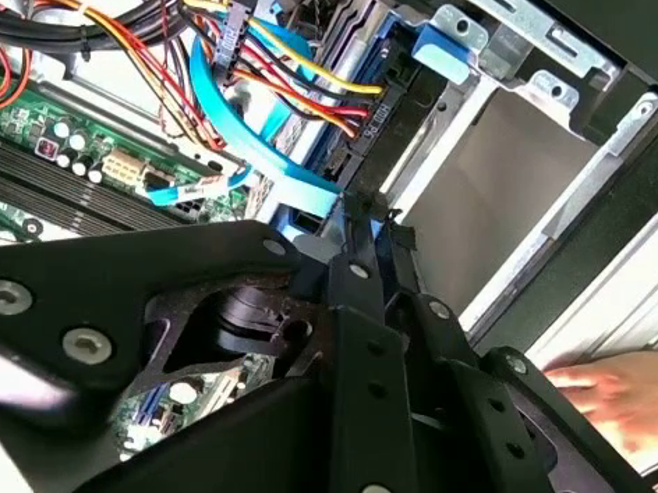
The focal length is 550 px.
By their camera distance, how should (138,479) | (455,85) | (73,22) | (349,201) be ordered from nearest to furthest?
(138,479), (349,201), (455,85), (73,22)

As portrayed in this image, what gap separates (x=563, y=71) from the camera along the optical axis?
16.7 centimetres

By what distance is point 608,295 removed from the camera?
0.404 m

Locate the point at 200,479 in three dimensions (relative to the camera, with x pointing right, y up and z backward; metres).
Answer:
(-0.015, -0.028, -0.064)

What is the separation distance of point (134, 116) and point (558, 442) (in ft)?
0.932

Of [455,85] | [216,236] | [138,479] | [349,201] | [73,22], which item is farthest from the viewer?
[73,22]

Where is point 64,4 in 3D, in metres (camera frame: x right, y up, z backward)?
(-0.115, 0.105, -0.245)

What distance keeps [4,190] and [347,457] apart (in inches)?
12.58

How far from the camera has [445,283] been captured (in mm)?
273

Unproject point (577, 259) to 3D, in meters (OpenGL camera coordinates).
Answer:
(0.082, -0.004, -0.181)

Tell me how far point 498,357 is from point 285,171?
3.09 inches

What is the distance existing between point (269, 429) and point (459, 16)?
0.427ft

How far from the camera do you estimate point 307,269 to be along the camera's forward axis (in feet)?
0.384

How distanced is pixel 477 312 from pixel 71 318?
0.502 ft

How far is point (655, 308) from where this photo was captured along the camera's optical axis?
411 millimetres

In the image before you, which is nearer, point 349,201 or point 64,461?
point 64,461

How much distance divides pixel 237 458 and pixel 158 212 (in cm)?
28.2

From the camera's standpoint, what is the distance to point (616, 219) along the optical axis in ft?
0.571

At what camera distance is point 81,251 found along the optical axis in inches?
3.31

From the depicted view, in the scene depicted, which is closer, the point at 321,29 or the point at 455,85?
the point at 455,85

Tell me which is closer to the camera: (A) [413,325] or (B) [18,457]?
(B) [18,457]

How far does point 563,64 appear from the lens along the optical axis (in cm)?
15.7

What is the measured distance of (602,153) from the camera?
0.560 ft
